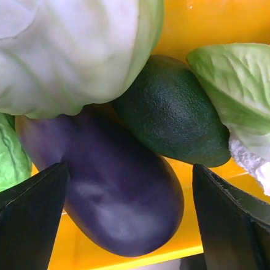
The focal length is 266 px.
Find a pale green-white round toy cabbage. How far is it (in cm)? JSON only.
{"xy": [32, 37], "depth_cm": 8.6}
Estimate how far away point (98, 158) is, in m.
0.147
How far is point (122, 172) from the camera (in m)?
0.148
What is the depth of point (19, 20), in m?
0.083
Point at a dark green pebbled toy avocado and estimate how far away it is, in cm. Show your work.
Location: (173, 117)
Edges: (151, 148), (205, 92)
Span in the image = √((205 − 151)² + (148 − 92)²) = 78 px
Real span ≈ 4.6 cm
Depth = focal length × real span ÷ span in the image = 266 × 4.6 ÷ 78 = 15.7 cm
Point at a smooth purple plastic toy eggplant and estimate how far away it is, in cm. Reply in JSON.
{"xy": [124, 214], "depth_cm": 14.5}
